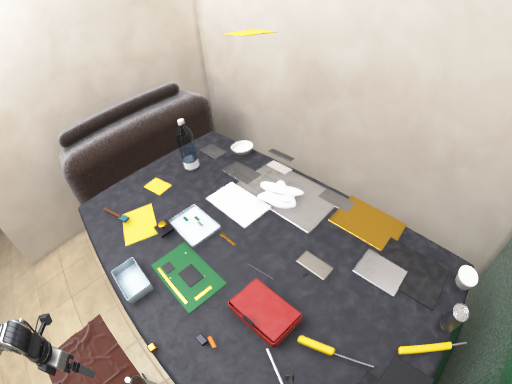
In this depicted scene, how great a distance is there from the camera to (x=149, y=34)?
6.196 ft

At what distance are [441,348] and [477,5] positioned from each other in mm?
1454

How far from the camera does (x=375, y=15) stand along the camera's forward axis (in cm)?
109.1

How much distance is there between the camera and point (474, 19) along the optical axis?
714 mm

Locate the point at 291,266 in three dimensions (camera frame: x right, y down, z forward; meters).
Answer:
(0.139, 0.291, 0.981)

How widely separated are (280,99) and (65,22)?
1.888 m

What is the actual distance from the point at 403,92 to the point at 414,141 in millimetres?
303

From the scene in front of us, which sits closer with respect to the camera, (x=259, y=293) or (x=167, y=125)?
(x=259, y=293)

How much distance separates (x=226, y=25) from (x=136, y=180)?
1.516 m

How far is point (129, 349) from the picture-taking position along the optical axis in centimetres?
136.3

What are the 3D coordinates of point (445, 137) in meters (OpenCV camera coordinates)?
(1.066, -0.307, 1.170)

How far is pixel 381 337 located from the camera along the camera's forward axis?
71.2 cm

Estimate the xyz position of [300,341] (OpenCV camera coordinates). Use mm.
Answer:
(142, 478, 728)

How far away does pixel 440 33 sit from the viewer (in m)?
0.892

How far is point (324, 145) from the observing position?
191.0 centimetres

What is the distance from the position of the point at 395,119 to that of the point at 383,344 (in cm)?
123.3

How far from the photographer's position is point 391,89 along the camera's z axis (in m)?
1.285

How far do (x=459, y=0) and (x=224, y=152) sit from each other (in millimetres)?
1624

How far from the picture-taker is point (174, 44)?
2.108 m

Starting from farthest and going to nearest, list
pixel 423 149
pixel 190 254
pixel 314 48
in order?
pixel 314 48, pixel 423 149, pixel 190 254

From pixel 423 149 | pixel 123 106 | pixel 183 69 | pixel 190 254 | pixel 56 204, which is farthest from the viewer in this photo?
pixel 183 69

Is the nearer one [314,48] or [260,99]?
[314,48]

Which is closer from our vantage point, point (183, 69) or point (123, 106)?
point (123, 106)
